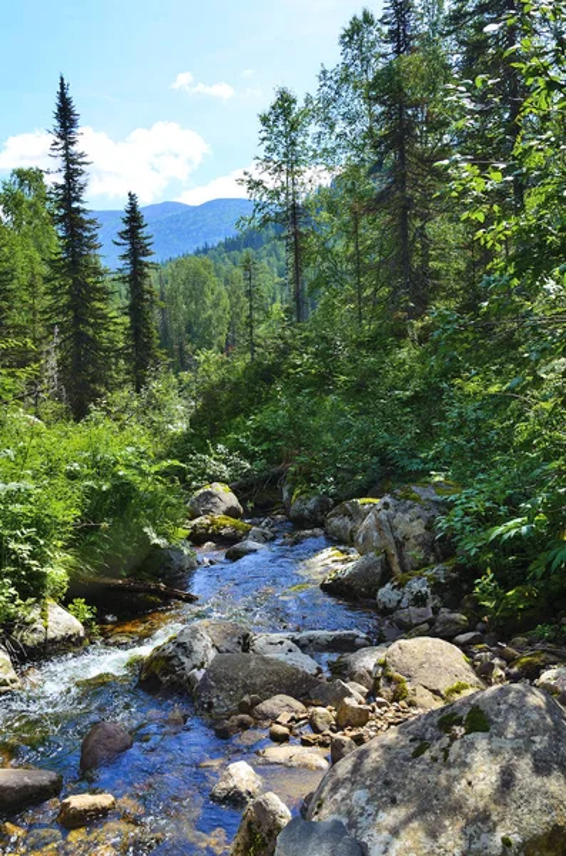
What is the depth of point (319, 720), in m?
5.383
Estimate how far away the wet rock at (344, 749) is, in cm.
472.7
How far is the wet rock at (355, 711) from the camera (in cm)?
527.3
